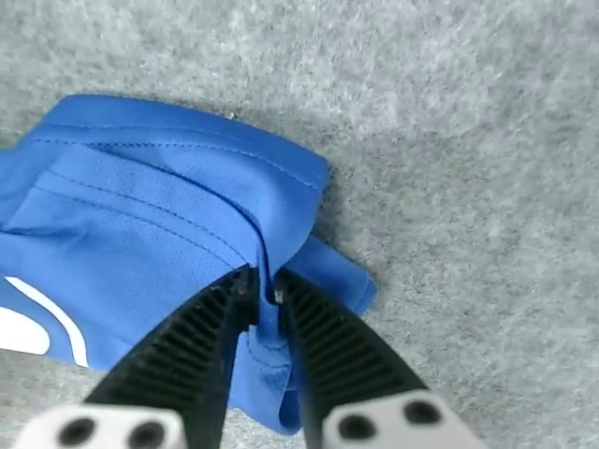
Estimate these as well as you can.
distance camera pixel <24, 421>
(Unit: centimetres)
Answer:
24.3 centimetres
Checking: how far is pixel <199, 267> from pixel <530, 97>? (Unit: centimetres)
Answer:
12.0 centimetres
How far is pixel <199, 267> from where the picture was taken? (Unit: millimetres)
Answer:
143 millimetres
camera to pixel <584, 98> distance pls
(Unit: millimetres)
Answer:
136 millimetres
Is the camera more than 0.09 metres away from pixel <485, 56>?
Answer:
yes
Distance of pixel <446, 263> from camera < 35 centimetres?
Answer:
yes
